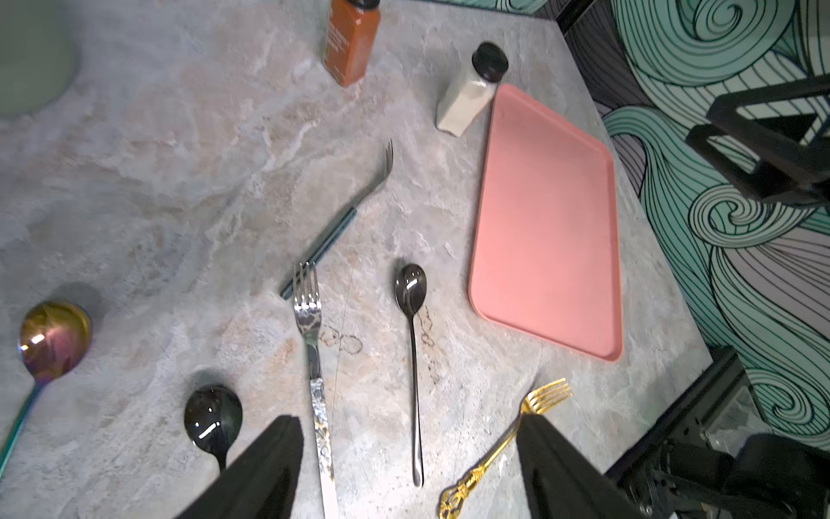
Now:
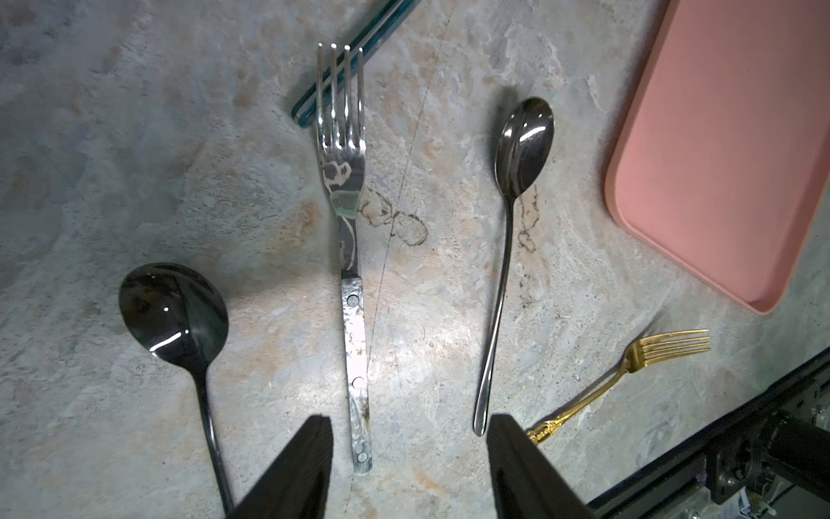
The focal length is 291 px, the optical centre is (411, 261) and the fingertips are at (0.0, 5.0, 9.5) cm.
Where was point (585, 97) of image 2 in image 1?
[445, 253]
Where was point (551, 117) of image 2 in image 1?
[421, 271]
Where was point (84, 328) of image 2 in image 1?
[156, 435]
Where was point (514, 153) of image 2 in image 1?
[405, 292]
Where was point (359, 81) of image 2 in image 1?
[314, 272]
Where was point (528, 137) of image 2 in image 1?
[410, 283]
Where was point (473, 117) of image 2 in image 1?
[381, 277]
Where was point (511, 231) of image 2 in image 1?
[414, 335]
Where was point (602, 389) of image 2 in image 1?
[509, 438]
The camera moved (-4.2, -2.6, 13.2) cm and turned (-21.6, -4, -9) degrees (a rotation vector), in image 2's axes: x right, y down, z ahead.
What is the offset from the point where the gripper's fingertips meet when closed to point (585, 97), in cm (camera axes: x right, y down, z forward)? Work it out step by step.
Same point in image 1: (445, 253)
Lens distortion: small
Corrected for the turn = (445, 253) rotated by (21.6, 4, 9) degrees = (480, 144)
Shift in x = 480 − 585 = -105 px
Pixels from centre = 480 − 411 = 69 px
Depth = (focal length × move right − pixels from centre × move ahead) ÷ shift = (291 × (-4.2) − 69 × 13.2) ÷ (-105) = (-1222.2 − 910.8) ÷ (-105) = -2133 ÷ (-105) = 20.3 cm
Right of the camera ≈ 12.3 cm
Down from the camera ≈ -10.8 cm
Offset = (right, down, depth) − fingertips = (12.3, -10.8, 20.3) − (0.0, 5.0, 9.5) = (12.3, -15.8, 10.8) cm
Between the fingers? no
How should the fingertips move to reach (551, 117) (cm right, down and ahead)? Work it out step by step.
Same point in image 1: (421, 271)
Lens distortion: small
Corrected for the turn = (421, 271) rotated by (21.6, 4, 9) degrees = (450, 161)
Shift in x = 450 − 551 = -101 px
Pixels from centre = 450 − 411 = 39 px
Depth = (focal length × move right − pixels from centre × move ahead) ÷ shift = (291 × (-4.2) − 39 × 13.2) ÷ (-101) = (-1222.2 − 514.8) ÷ (-101) = -1737 ÷ (-101) = 17.2 cm
Right of the camera ≈ 8.4 cm
Down from the camera ≈ -8.0 cm
Offset = (right, down, depth) − fingertips = (8.4, -8.0, 17.2) − (0.0, 5.0, 9.5) = (8.4, -13.0, 7.7) cm
Between the fingers? no
